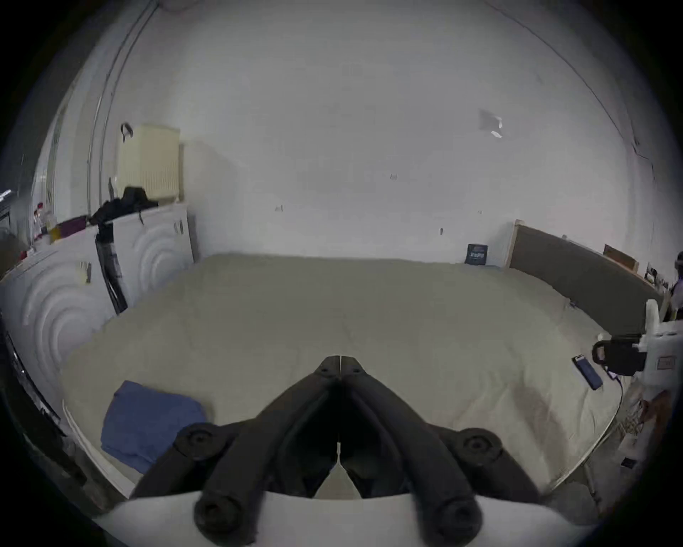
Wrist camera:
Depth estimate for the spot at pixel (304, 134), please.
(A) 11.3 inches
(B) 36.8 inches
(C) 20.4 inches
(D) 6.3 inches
B
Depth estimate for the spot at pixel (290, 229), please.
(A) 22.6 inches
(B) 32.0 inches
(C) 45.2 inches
C
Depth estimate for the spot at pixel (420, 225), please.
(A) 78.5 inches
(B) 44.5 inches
B
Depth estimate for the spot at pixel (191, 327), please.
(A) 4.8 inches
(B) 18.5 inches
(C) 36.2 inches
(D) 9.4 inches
B
